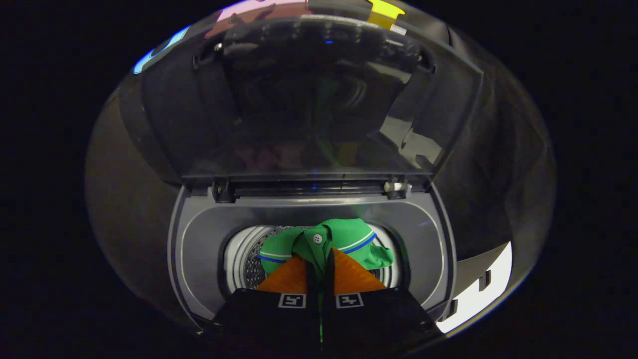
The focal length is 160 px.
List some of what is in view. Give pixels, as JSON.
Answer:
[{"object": "green shirt", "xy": [326, 241]}, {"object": "lid", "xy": [309, 104]}, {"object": "washing machine", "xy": [199, 239]}]

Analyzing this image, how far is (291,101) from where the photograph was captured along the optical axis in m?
0.124

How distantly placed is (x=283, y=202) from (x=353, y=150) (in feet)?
0.365

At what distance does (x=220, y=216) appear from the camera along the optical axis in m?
0.195

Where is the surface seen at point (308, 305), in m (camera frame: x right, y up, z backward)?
(-0.007, -0.066, -0.058)

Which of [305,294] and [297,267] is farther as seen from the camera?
[297,267]

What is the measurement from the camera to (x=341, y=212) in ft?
0.711

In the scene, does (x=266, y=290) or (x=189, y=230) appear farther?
(x=189, y=230)

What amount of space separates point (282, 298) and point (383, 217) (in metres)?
0.212

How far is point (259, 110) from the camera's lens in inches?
4.98

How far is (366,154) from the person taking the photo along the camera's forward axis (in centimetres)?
18.6

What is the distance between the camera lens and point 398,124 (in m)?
0.153

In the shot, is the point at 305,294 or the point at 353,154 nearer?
the point at 305,294

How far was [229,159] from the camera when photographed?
0.554 feet

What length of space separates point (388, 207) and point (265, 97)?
21.3 cm

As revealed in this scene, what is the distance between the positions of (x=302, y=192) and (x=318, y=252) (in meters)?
0.103

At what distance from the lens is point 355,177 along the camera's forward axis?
0.701 ft

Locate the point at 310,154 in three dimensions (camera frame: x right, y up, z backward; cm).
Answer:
(-1.3, 4.0, -17.9)
